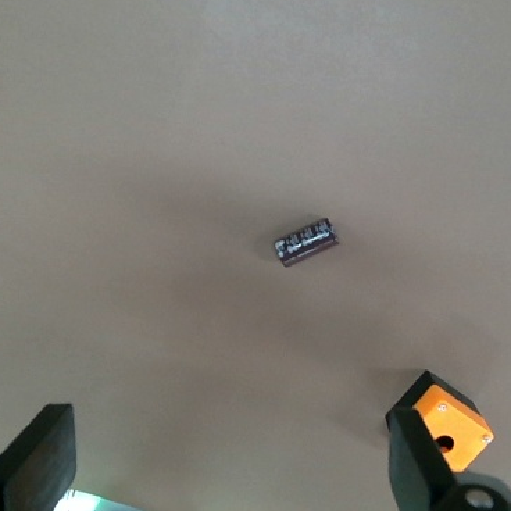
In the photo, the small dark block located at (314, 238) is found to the right of the gripper.
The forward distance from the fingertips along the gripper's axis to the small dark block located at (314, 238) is 38.2 cm.
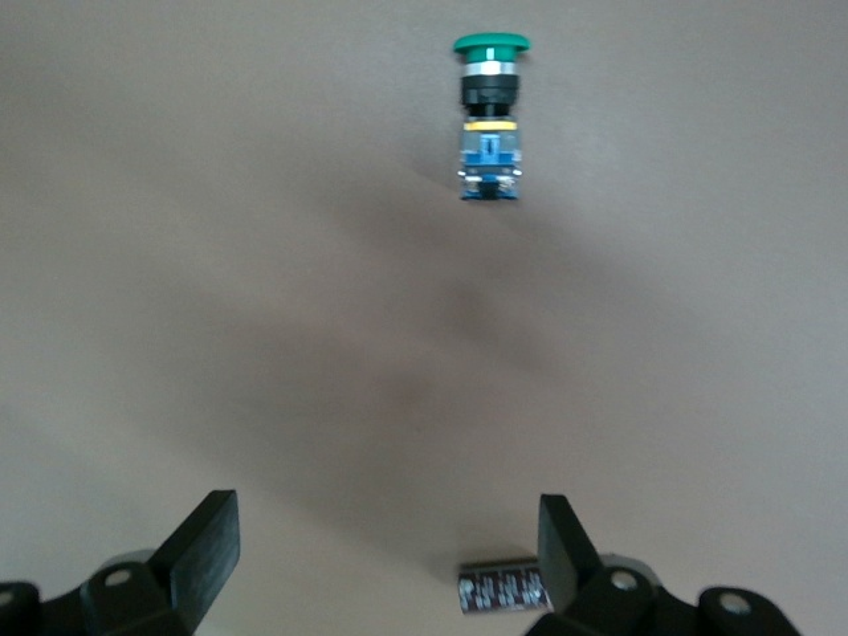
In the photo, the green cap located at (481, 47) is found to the right of the gripper.
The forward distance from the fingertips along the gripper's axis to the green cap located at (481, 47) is 10.1 cm.
